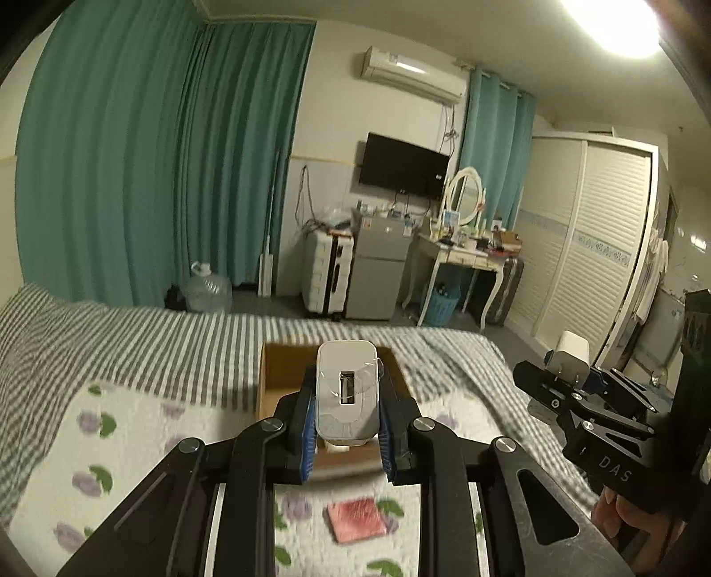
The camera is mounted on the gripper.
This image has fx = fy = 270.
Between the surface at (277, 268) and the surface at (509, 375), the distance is 196 cm.
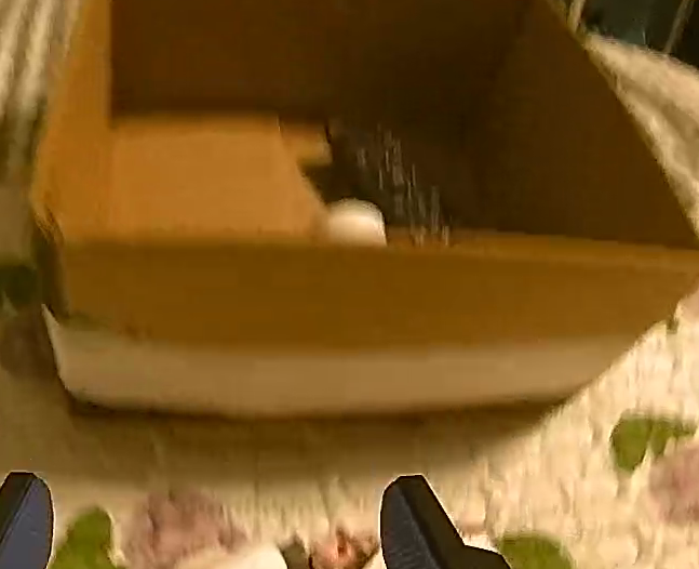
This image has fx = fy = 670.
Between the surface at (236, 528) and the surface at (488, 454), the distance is 10 cm.
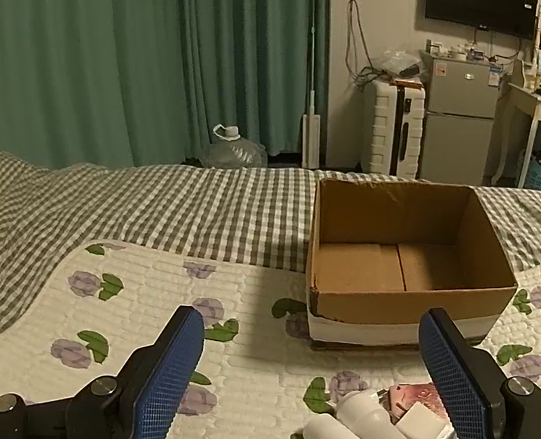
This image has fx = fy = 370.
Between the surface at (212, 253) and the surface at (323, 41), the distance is 187 cm.
